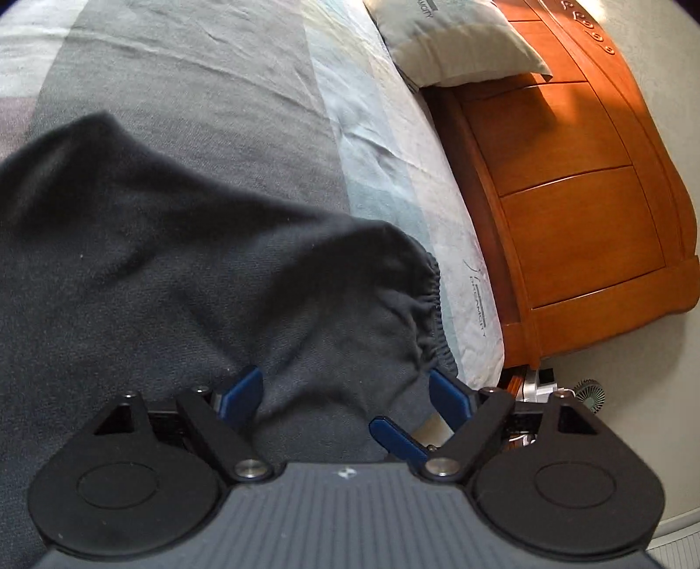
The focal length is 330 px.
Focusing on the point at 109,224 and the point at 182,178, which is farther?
the point at 182,178

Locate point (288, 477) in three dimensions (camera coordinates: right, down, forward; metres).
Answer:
(-0.011, 0.034, 0.055)

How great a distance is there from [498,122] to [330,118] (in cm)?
57.3

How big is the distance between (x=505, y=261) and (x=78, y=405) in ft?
2.38

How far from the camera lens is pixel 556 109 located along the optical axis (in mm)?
569

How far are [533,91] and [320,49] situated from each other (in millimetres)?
600

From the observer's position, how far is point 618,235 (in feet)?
1.73

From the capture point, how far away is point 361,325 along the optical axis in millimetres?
231

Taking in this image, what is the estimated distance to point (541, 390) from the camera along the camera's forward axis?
0.63 m

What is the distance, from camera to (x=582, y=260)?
56.7 centimetres

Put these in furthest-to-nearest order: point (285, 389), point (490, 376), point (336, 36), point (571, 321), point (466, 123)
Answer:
point (466, 123)
point (571, 321)
point (490, 376)
point (336, 36)
point (285, 389)

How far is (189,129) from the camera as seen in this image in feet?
0.49

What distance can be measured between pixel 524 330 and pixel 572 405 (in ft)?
2.10

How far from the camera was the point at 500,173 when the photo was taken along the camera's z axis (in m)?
0.65

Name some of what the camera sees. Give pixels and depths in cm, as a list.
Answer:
- small fan (588,391): 63.2 cm
- orange wooden headboard (568,174): 57.1 cm

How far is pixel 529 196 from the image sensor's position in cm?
62.0

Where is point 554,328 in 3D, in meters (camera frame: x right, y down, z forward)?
(0.446, 0.069, 0.601)
